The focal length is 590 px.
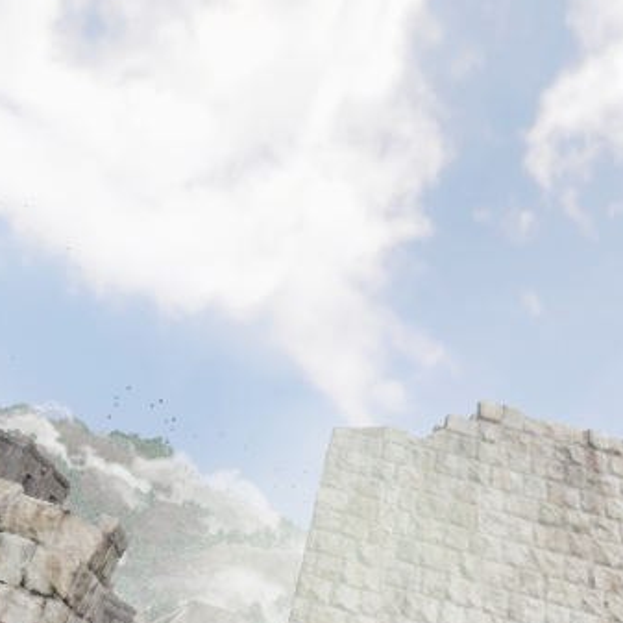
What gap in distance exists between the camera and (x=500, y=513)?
383 inches

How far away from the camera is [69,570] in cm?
817

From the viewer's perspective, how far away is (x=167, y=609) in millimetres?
70772

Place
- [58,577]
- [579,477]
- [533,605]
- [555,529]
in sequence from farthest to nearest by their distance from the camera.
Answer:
[579,477]
[555,529]
[533,605]
[58,577]

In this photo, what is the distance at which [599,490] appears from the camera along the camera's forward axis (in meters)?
10.1

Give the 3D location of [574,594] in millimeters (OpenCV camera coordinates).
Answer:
(4217, 4600, 9010)

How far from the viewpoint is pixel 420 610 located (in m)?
8.67

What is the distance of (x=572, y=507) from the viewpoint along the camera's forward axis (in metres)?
9.88

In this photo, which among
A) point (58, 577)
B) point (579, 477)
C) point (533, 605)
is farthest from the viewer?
point (579, 477)

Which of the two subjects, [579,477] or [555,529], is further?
[579,477]

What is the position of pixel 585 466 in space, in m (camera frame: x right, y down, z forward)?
(4.91, 2.88, 10.39)

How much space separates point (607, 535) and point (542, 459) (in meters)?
1.60

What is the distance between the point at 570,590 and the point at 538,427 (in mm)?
2899

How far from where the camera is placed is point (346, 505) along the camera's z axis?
30.5 feet

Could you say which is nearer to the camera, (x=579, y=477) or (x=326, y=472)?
(x=326, y=472)

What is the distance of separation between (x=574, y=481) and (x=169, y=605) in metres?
74.1

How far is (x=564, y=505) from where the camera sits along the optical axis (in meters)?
9.89

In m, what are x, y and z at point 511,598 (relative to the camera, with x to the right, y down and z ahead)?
(3.18, 4.62, 8.91)

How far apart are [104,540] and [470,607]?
6.01 m

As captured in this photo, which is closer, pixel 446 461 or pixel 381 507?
pixel 381 507

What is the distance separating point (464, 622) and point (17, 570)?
22.0 feet

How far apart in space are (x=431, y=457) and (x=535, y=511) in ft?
6.35

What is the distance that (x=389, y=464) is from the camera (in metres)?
9.76
